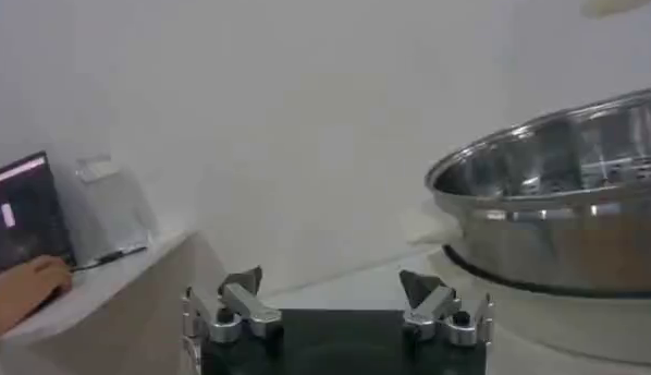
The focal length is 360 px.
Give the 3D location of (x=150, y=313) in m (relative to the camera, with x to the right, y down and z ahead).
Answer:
(-0.408, 0.294, 0.823)

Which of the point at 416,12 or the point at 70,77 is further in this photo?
the point at 70,77

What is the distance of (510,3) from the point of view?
597mm

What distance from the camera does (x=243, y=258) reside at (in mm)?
788

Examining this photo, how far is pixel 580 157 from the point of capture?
1.441 ft

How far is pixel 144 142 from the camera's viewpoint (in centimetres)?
73.9

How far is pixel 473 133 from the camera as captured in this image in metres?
0.662

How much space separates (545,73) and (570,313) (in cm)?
51.1

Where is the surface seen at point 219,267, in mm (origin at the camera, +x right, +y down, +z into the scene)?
(-239, 180, 801)

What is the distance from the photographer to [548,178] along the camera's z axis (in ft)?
1.430

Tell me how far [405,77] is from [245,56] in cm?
30.0

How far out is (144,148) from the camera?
0.742m

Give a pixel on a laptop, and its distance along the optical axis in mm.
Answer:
(13, 221), 731 mm

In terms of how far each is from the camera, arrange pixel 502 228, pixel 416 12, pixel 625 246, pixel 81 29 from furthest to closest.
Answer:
pixel 81 29
pixel 416 12
pixel 502 228
pixel 625 246

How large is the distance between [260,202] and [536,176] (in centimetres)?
50.0

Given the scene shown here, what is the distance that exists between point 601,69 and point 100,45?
915mm

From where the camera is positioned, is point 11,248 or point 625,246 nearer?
point 625,246

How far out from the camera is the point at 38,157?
2.374ft
